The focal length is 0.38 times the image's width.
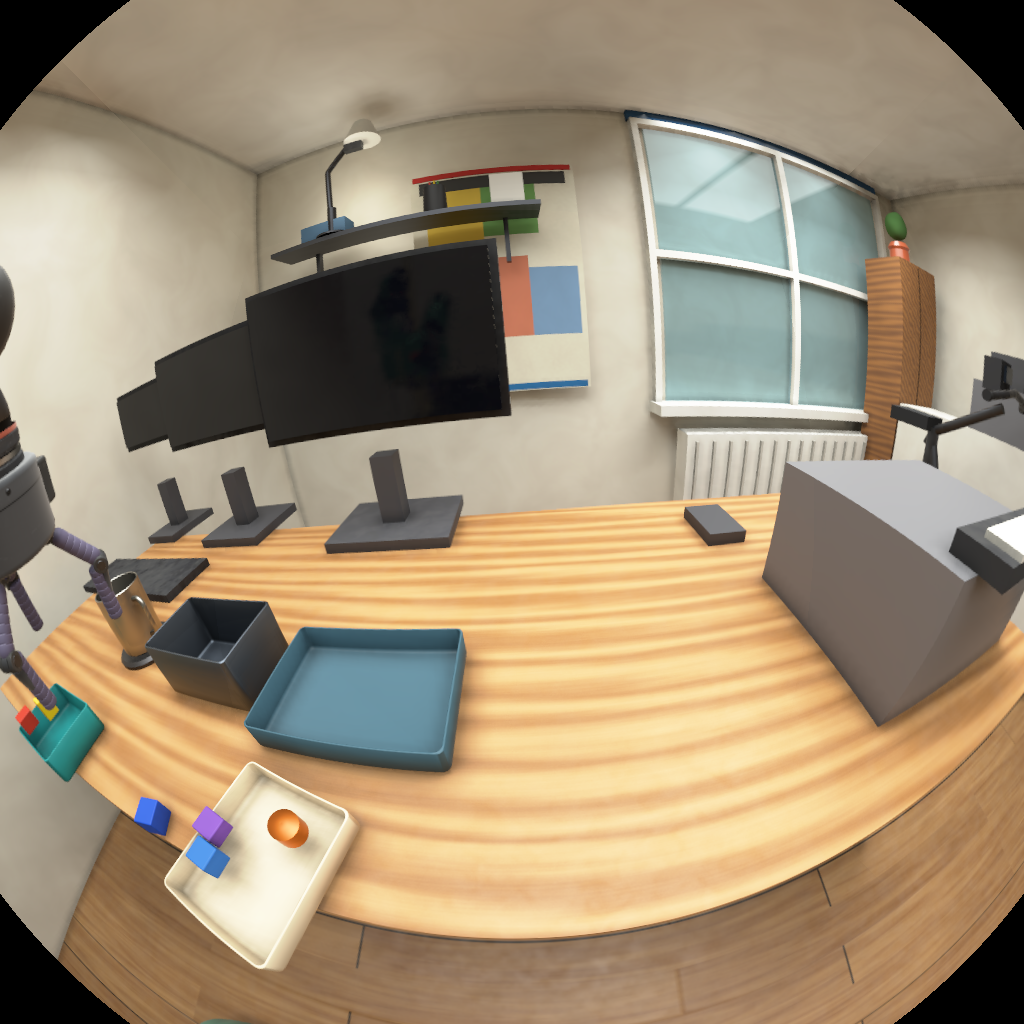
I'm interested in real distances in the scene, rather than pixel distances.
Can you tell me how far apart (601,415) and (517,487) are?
2.183 feet

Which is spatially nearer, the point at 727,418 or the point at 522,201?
the point at 522,201

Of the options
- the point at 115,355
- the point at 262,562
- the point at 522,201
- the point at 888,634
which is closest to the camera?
the point at 888,634

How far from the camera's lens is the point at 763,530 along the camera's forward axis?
0.745 meters

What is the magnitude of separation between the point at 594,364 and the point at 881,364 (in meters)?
2.113

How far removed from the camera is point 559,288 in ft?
5.864

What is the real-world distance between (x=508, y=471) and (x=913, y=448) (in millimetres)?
2708

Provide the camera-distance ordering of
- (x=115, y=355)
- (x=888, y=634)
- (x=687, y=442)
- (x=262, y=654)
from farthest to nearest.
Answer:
1. (x=687, y=442)
2. (x=115, y=355)
3. (x=262, y=654)
4. (x=888, y=634)

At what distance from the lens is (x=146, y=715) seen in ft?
1.144

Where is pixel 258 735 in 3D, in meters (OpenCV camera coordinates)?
(-0.305, 0.269, 0.338)

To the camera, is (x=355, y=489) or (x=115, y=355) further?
(x=355, y=489)

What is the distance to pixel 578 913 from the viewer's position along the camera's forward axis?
0.631ft

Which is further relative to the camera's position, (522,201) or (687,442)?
(687,442)

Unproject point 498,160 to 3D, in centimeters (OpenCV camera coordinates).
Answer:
(-7.6, -197.2, 152.2)

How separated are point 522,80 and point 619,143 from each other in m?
0.686

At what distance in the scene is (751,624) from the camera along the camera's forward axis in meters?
0.495

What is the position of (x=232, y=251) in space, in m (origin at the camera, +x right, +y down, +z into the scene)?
(-1.625, -1.515, 1.451)

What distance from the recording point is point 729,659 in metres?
0.443

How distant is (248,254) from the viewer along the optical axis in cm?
160.1

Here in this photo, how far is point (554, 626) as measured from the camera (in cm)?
55.7

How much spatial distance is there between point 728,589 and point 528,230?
77.15 inches

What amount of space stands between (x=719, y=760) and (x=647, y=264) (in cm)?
227.4

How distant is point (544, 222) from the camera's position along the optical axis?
1631 mm
